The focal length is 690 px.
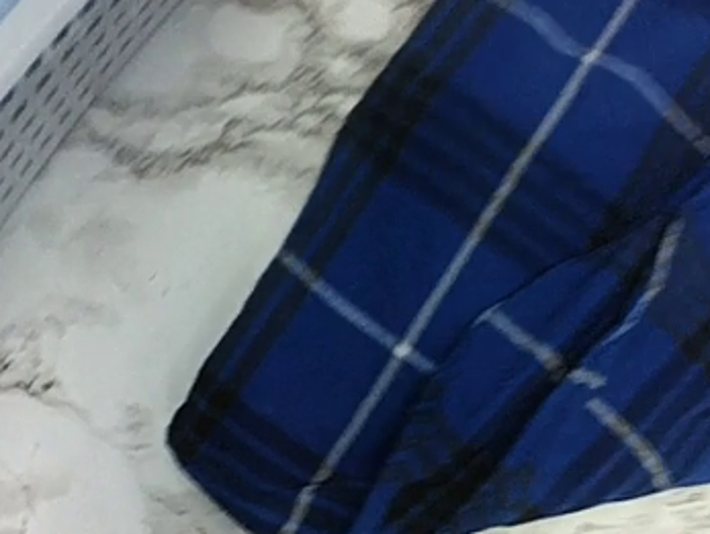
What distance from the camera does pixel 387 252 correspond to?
22.1 centimetres

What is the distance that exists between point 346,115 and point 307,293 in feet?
0.221

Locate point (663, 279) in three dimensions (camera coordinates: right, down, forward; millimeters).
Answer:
(100, 4, 209)

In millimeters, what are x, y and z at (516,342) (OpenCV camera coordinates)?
(50, 24, 210)

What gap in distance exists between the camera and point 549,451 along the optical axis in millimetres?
198

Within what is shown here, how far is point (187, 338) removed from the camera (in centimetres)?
22.7

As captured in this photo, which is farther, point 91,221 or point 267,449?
point 91,221

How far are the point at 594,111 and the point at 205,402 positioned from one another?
0.534ft

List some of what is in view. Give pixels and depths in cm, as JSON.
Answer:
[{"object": "white lattice basket", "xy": [121, 35], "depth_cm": 21.1}, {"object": "royal-blue-and-navy plaid shirt", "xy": [692, 176], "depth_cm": 22.6}]

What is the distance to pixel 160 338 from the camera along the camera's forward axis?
226 millimetres

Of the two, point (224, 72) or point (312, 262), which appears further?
point (224, 72)

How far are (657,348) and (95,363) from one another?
187mm

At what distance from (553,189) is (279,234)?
94mm

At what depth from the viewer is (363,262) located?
221 mm

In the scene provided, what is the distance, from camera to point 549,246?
0.221 m

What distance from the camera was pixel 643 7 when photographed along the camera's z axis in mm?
239

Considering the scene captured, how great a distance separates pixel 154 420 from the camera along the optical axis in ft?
0.726
